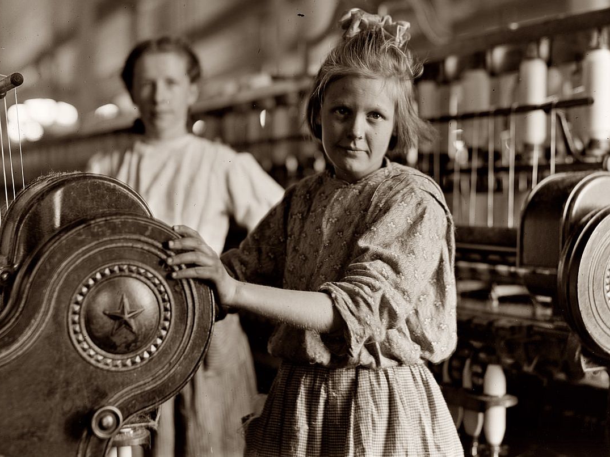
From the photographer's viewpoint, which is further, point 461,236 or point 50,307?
point 461,236

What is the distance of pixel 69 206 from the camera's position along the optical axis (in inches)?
44.1

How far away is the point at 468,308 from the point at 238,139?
4.95 ft

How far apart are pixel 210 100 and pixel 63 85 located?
2.01 m

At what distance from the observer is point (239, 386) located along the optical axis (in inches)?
80.4

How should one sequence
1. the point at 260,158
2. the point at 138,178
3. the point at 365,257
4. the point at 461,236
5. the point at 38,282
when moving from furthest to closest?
the point at 260,158, the point at 461,236, the point at 138,178, the point at 365,257, the point at 38,282

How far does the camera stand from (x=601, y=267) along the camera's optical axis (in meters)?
1.50

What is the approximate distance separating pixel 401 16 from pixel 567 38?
1.78 meters

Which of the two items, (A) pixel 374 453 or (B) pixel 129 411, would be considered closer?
(B) pixel 129 411

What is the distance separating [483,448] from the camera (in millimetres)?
2005

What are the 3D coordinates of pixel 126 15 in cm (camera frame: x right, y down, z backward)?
(-39, -47, -148)

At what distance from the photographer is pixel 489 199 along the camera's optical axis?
240 centimetres

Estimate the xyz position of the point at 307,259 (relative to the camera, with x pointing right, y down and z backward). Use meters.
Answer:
(0.01, 0.06, -1.30)

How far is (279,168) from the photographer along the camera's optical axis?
3274 mm

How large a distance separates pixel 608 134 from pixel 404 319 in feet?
4.17

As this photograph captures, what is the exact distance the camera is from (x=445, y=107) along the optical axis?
266cm

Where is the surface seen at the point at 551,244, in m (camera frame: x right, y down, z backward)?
(0.61, 0.04, -1.67)

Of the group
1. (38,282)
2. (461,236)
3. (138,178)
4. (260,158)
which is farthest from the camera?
(260,158)

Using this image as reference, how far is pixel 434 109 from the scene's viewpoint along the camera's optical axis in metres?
2.68

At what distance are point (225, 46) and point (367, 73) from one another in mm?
1284

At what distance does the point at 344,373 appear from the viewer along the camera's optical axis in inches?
48.4

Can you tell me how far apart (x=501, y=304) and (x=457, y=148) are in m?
0.63

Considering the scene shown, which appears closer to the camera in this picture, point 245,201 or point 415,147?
point 415,147
